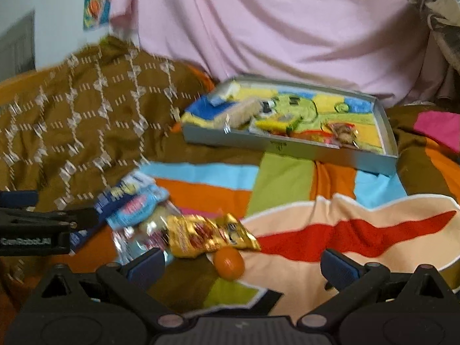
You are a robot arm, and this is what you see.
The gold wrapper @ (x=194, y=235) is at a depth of 27.7 cm.
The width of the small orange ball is 3.0 cm.
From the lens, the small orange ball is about 24.1 cm away.
